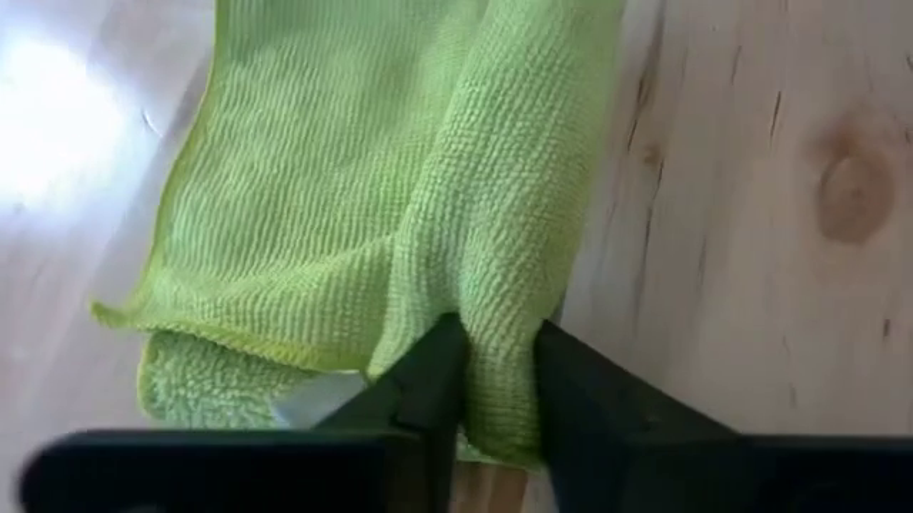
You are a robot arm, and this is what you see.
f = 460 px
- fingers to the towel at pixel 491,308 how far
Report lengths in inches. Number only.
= 0.9
